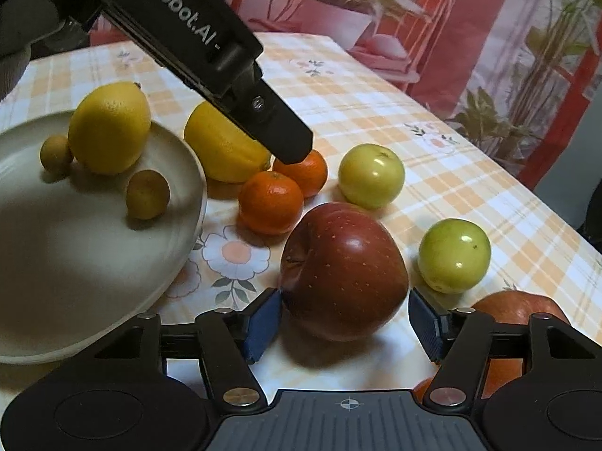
<question>Trimming a strip off just one side edge, which side, left or right, would you crop to cut out the apple at pixel <344, 276> but keep the lemon at pixel <109, 126>?
A. right
B. left</question>
<answer>A. right</answer>
<question>If the gripper were lined up over the apple at pixel <344, 276> but meant to reach the lemon at pixel <109, 126>, which way should it shift in the image, right or left?
A. left
B. right</question>
<answer>A. left</answer>
<question>Ranked by vertical place in the image, with rank 1 nearest the top edge, which of the apple at pixel <344, 276> or the lemon at pixel <109, 126> has the lower-numbered rank?
A. the apple
B. the lemon</question>
<answer>B. the lemon</answer>
